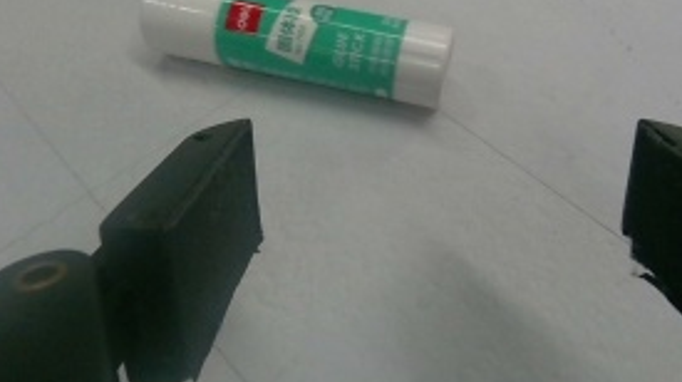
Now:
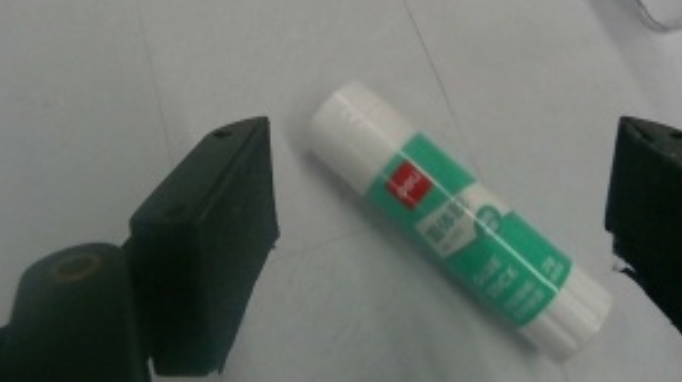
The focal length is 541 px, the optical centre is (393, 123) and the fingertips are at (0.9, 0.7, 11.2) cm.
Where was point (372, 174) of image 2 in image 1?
[211, 31]
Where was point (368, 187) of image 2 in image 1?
[214, 45]
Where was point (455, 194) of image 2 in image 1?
[284, 8]
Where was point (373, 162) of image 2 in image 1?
[206, 22]
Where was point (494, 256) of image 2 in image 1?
[339, 33]
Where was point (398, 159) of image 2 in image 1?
[225, 7]
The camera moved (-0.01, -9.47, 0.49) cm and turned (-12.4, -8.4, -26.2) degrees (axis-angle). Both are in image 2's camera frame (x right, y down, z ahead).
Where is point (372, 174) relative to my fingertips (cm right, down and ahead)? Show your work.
Match in image 1: (211, 31)
Lens distortion: small
With the camera's turn undone = (211, 31) rotated by (12.4, 8.4, 26.2) degrees = (371, -145)
Shift in y = -145 - 174 = -319 px
Pixels from centre = -145 - 123 = -268 px
Depth = (focal length · move down - pixels from centre · move ahead) / shift = (541 · (-9.47) - (-268) · 0.49) / (-319) = (-5123.27 - (-131.32)) / (-319) = -4991.95 / (-319) = 15.6 cm
Right of the camera = (x - centre x) · depth / focal length = (372 - 393) · 15.6 / 541 = -0.6 cm
Down from the camera = (y - centre y) · depth / focal length = (174 - 123) · 15.6 / 541 = 1.5 cm
Offset = (right, down, depth) - fingertips = (-0.6, 1.5, 15.6) - (0.9, 0.7, 11.2) = (-1.5, 0.8, 4.4) cm
Is that point where the fingertips would close? no
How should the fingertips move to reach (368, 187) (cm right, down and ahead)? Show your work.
Match in image 1: (214, 45)
Lens distortion: small
With the camera's turn undone = (214, 45) rotated by (12.4, 8.4, 26.2) degrees = (368, -130)
Shift in y = -130 - 187 = -317 px
Pixels from centre = -130 - 123 = -253 px
Depth = (focal length · move down - pixels from centre · move ahead) / shift = (541 · (-9.47) - (-253) · 0.49) / (-317) = (-5123.27 - (-123.97)) / (-317) = -4999.3 / (-317) = 15.8 cm
Right of the camera = (x - centre x) · depth / focal length = (368 - 393) · 15.8 / 541 = -0.7 cm
Down from the camera = (y - centre y) · depth / focal length = (187 - 123) · 15.8 / 541 = 1.9 cm
Offset = (right, down, depth) - fingertips = (-0.7, 1.9, 15.8) - (0.9, 0.7, 11.2) = (-1.6, 1.2, 4.6) cm
Is that point where the fingertips would close? no
